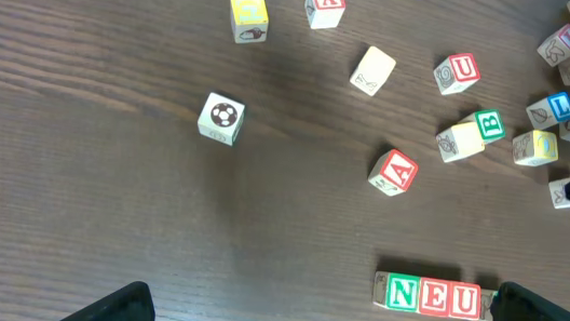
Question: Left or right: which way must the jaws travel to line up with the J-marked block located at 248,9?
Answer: left

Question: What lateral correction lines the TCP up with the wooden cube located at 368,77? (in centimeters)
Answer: 4.7 cm right

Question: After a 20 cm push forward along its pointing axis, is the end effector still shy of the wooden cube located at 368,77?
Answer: yes

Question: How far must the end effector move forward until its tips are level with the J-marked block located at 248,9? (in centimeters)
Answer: about 27.5 cm

